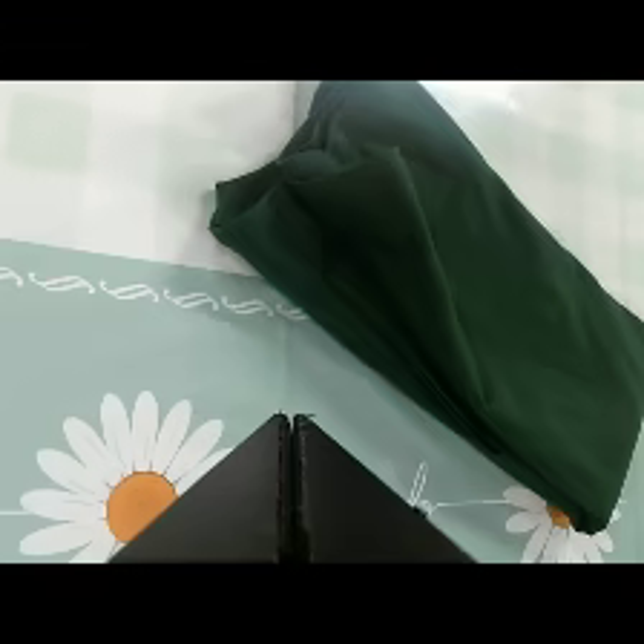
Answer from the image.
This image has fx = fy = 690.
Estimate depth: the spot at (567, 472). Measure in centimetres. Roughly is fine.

46 centimetres.

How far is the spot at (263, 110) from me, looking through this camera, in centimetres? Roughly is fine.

41 centimetres.

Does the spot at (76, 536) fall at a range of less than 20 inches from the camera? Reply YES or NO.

YES.

